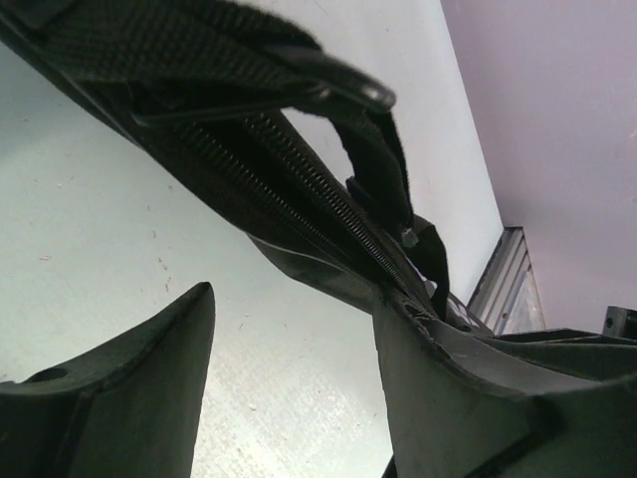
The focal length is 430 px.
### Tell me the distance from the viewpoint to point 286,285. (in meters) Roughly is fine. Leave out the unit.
0.31

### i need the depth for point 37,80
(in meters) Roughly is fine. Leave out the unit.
0.19

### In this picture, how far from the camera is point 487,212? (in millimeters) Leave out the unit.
616

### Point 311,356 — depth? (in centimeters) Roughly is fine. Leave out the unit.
33

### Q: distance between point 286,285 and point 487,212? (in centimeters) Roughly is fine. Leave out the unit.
41

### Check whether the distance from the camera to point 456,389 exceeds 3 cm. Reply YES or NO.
YES

